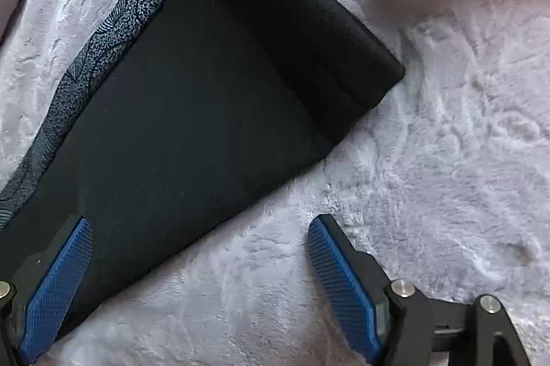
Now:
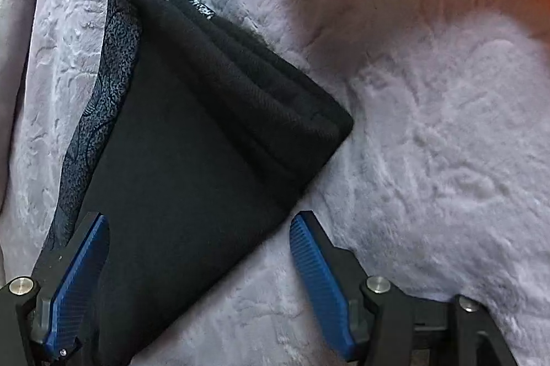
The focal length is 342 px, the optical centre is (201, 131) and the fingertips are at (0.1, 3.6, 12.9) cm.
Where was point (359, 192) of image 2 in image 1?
[413, 127]
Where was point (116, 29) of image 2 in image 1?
out of view
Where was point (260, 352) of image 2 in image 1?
[277, 296]
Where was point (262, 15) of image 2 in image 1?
out of view
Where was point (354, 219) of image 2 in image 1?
[404, 152]
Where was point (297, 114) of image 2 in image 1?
[353, 55]
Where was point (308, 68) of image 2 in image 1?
[362, 16]
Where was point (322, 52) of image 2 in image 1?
[379, 5]
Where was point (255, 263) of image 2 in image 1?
[279, 200]
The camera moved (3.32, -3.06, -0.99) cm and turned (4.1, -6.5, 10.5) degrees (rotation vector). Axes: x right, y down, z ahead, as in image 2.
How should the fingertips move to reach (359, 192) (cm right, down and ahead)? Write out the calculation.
Match in image 1: (413, 127)
Lens distortion: too large to triangulate
Depth by eye: about 11.1 cm
Right of the camera: about 5.6 cm
Down from the camera: about 2.2 cm
Offset = (right, down, depth) - fingertips = (5.6, 2.2, 11.1) - (0.1, 3.6, 12.9) = (5.5, -1.4, -1.8) cm
Between the fingers? no
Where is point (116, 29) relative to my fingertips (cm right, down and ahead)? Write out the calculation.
Match in image 1: out of view, so can't triangulate
Depth by eye: about 20.3 cm
Right of the camera: about -5.3 cm
Down from the camera: about -6.4 cm
Offset = (right, down, depth) - fingertips = (-5.3, -6.4, 20.3) - (0.1, 3.6, 12.9) = (-5.4, -10.0, 7.4) cm
Between the fingers? no
